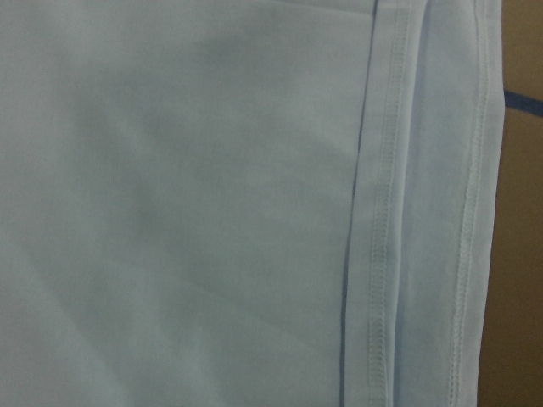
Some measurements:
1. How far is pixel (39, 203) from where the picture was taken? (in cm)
about 20.8 cm
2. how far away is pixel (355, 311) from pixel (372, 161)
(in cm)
about 8.2 cm
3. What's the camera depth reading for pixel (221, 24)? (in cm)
about 22.9 cm
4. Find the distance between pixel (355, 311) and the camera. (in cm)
about 20.4 cm
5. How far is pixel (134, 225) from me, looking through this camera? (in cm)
about 20.8 cm
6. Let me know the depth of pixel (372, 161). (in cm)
about 21.8 cm
